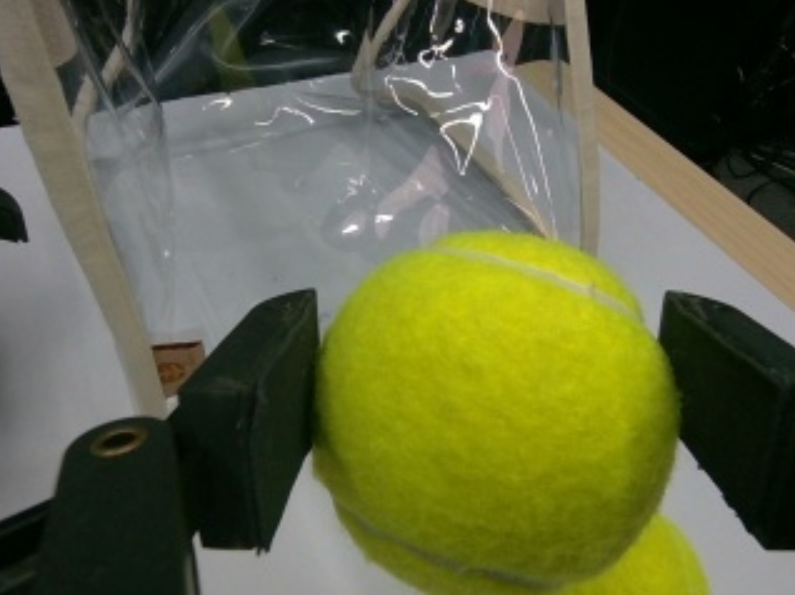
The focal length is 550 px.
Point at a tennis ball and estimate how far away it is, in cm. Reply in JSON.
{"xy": [493, 441], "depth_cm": 6.5}
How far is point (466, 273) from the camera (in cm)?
7.3
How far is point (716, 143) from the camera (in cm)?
158.3
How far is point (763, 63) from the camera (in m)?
1.600
